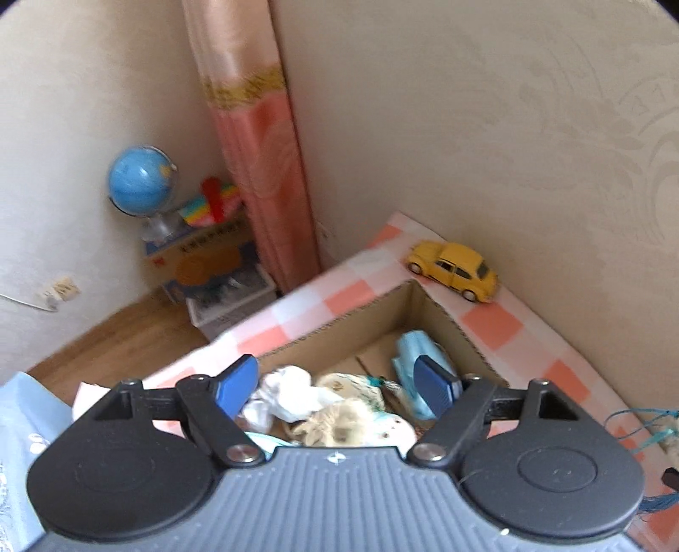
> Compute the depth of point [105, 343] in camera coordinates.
1043 millimeters
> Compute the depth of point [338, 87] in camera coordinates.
448 millimeters
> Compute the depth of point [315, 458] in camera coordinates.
62 millimeters
